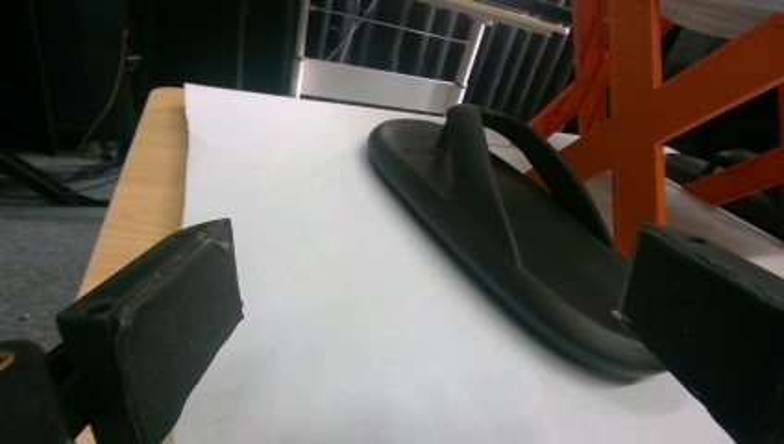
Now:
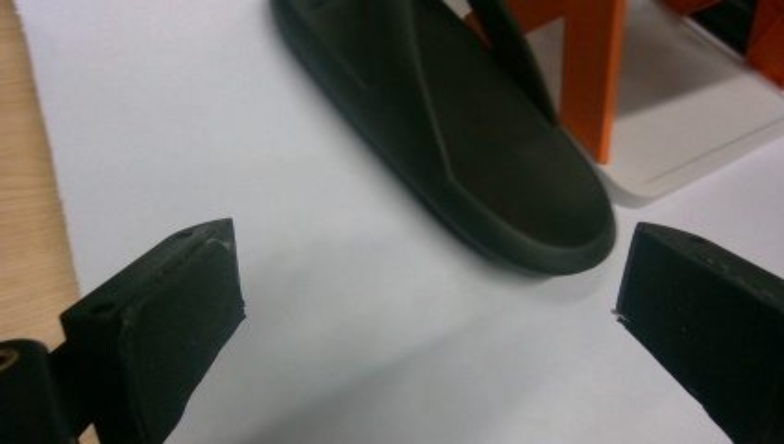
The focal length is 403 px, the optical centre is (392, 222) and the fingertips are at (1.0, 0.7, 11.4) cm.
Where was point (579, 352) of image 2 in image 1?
out of view
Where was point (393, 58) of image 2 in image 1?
[470, 173]
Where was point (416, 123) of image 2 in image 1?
[489, 219]
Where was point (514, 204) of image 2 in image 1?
[581, 295]
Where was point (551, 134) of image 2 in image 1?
[610, 255]
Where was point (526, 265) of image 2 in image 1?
[589, 347]
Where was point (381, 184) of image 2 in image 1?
[451, 277]
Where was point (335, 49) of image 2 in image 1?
[422, 172]
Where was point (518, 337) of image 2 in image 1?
[598, 436]
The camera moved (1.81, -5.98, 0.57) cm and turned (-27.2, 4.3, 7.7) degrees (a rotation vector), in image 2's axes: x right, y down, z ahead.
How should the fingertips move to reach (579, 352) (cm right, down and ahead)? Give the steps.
Same point in image 1: out of view, so can't triangulate
Depth ≈ 18.0 cm
Right of the camera = (x - centre x) · depth / focal length = (579 - 392) · 18.0 / 403 = 8.4 cm
Down from the camera = (y - centre y) · depth / focal length = (352 - 222) · 18.0 / 403 = 5.8 cm
Offset = (right, down, depth) - fingertips = (8.4, 5.8, 18.0) - (1.0, 0.7, 11.4) = (7.4, 5.1, 6.6) cm
If I closed now, would that point be between the fingertips? no
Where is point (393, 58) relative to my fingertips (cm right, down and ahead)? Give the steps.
Same point in image 1: (470, 173)
Lens distortion: small
Without the rotation = (470, 173) rotated by (27.2, -4.3, -7.7) degrees = (428, -59)
Shift in y = -59 - 58 = -117 px
Pixels from centre = -59 - 222 = -281 px
Depth = (focal length · move down - pixels from centre · move ahead) / shift = (403 · (-5.98) - (-281) · 0.57) / (-117) = (-2409.94 - (-160.17)) / (-117) = -2249.77 / (-117) = 19.2 cm
Right of the camera = (x - centre x) · depth / focal length = (393 - 392) · 19.2 / 403 = 0.0 cm
Down from the camera = (y - centre y) · depth / focal length = (58 - 222) · 19.2 / 403 = -7.8 cm
Offset = (right, down, depth) - fingertips = (0.0, -7.8, 19.2) - (1.0, 0.7, 11.4) = (-1.0, -8.5, 7.8) cm
If I closed now, would that point be between the fingertips? no
